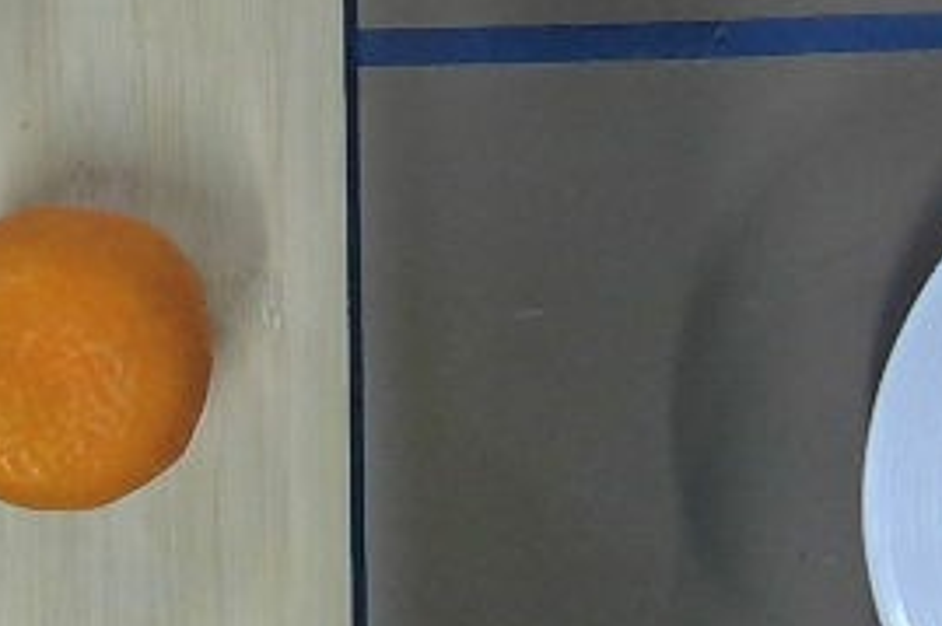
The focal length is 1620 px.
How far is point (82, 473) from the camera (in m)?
0.327
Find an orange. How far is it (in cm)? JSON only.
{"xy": [64, 358], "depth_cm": 32.2}
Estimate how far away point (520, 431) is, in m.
0.405
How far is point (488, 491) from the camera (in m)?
0.409
